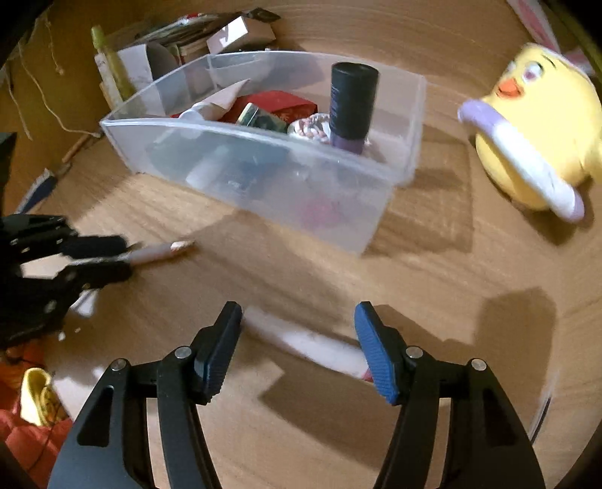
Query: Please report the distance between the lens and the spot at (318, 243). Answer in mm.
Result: 147 millimetres or so.
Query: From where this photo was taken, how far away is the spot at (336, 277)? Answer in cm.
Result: 13.5 centimetres from the camera.
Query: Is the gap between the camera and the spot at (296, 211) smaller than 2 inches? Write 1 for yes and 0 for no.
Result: 0
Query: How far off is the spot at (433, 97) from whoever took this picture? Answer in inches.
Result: Looks like 8.7 inches.
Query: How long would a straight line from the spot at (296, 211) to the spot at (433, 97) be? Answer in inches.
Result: I'd say 10.7 inches.
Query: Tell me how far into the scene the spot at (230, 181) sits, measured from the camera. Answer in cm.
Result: About 13.7 centimetres.
